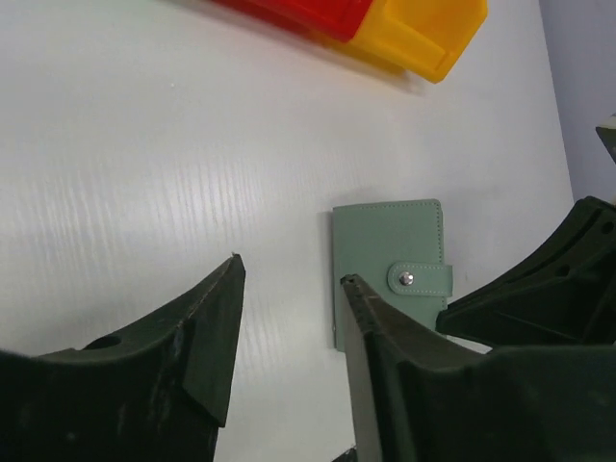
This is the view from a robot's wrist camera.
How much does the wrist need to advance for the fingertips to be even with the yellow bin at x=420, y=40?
Approx. 9.6 in.
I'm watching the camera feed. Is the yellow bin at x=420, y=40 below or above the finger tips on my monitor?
Above.
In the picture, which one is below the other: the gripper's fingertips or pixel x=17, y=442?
Pixel x=17, y=442.
